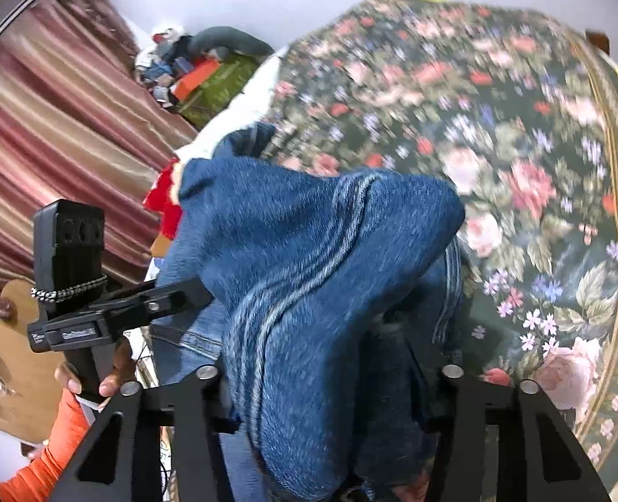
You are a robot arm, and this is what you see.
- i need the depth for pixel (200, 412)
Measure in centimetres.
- It's about 6.1 cm away.
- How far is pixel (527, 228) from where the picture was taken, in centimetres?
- Looks like 17.4 cm.
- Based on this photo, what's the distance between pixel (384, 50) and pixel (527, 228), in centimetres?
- They're about 45.3 cm apart.
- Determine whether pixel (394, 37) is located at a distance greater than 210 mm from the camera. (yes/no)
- yes
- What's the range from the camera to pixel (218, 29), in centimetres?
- Roughly 112.0 cm.
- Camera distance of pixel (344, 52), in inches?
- Maybe 17.9 in.
